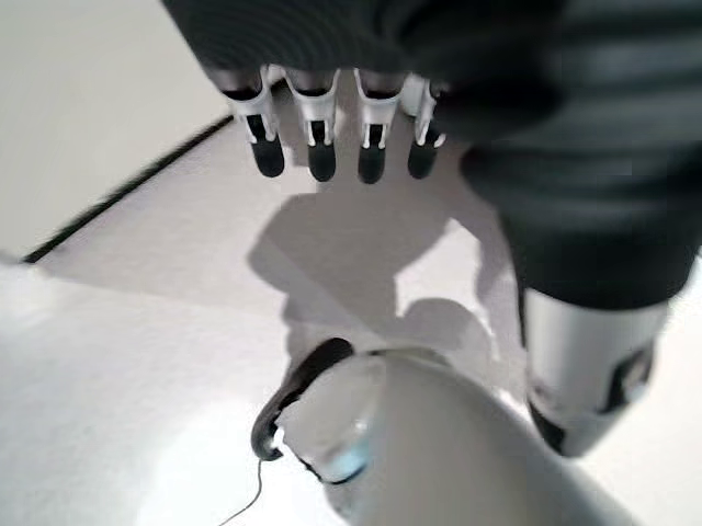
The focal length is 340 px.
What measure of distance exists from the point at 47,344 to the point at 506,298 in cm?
75.1

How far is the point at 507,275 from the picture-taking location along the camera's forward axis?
0.68 m

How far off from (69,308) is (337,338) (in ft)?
1.28

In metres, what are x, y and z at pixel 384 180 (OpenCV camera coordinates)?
(0.073, -0.212, 0.658)

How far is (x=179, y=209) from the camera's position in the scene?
55.9cm

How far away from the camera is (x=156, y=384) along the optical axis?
1.612ft

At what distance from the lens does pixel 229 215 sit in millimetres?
575

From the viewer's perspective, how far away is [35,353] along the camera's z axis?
1.536 ft

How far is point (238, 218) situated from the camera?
577mm

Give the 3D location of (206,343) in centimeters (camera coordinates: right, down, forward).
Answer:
(-21.5, 8.3, 52.1)

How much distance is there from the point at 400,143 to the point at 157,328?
0.56 meters

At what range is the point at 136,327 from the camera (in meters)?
0.50

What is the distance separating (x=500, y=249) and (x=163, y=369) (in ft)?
2.09

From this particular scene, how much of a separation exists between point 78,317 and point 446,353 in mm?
581

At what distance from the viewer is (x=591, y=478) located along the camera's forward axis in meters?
0.60

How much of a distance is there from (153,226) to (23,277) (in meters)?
0.18

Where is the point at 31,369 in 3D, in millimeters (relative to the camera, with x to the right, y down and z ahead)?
(-426, 109, 462)

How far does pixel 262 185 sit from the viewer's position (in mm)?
600
